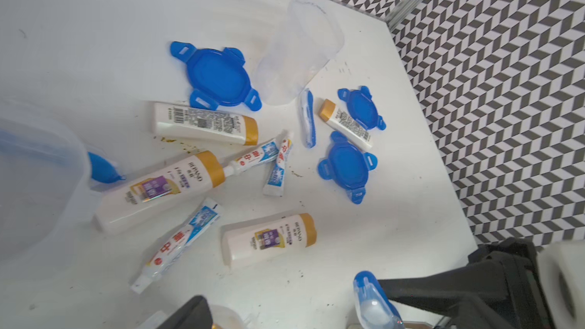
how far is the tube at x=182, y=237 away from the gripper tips About 23.2 centimetres straight-line.
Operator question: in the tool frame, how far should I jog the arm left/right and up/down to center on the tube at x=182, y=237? The gripper should go 14.7 centimetres left and 10.6 centimetres down.
